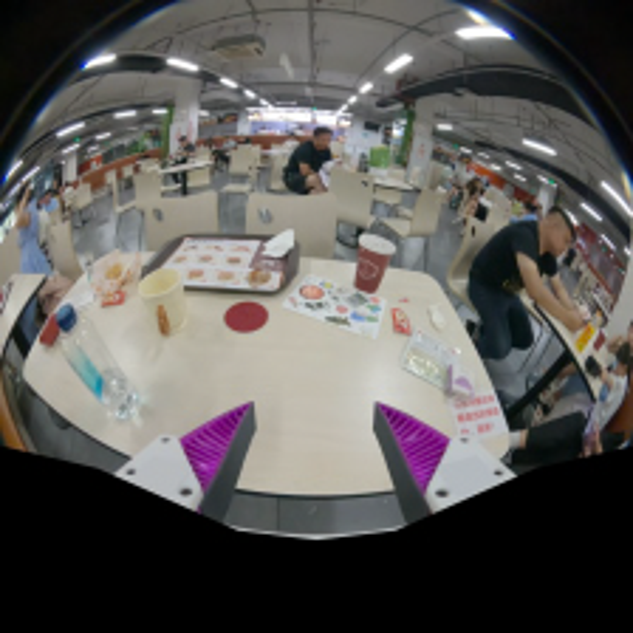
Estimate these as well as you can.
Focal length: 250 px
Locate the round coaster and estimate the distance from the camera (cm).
(247, 317), 48.6 cm
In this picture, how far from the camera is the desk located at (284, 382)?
About 38.6 cm from the camera.
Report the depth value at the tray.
The tray sits about 60.9 cm away.
